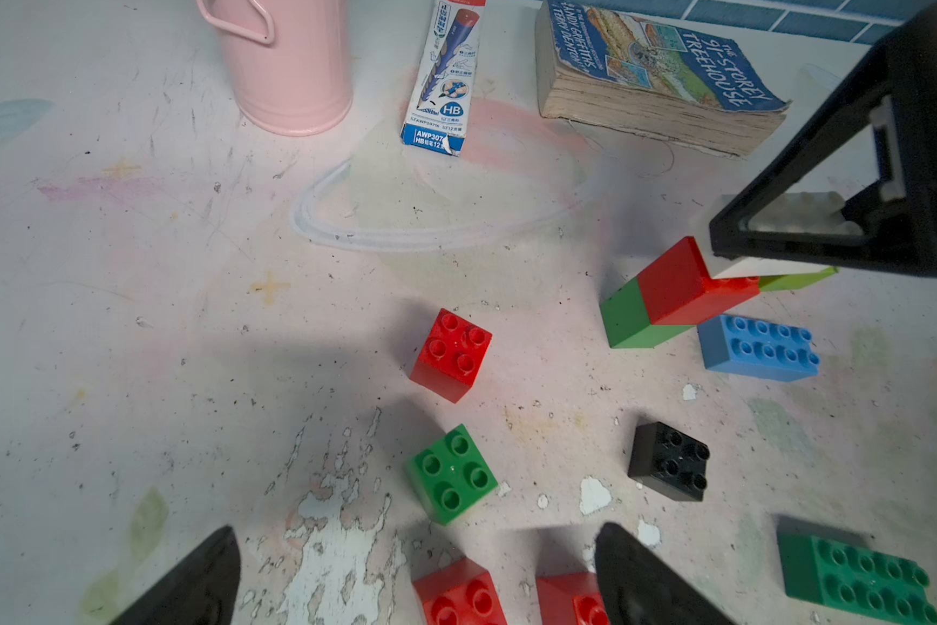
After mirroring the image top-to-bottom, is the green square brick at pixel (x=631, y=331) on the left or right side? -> Right
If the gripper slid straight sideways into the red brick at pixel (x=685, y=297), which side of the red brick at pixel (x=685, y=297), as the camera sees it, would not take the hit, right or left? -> Right
